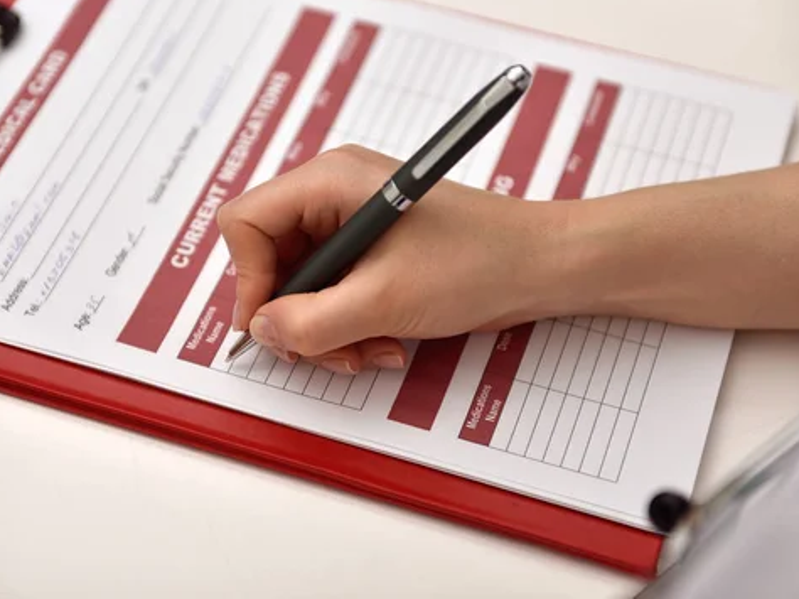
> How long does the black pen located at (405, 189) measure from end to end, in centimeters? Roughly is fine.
14
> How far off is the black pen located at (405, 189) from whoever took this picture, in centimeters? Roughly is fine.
59
